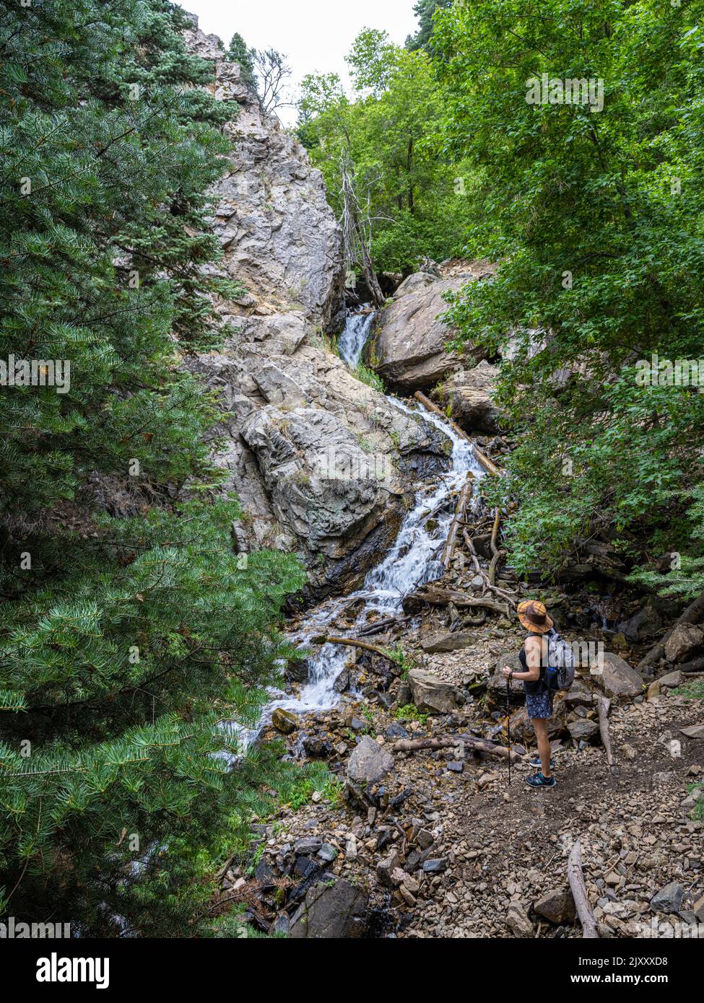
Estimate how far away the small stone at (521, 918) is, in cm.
403.9
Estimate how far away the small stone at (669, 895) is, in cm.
368.0
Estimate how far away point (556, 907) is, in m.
4.000
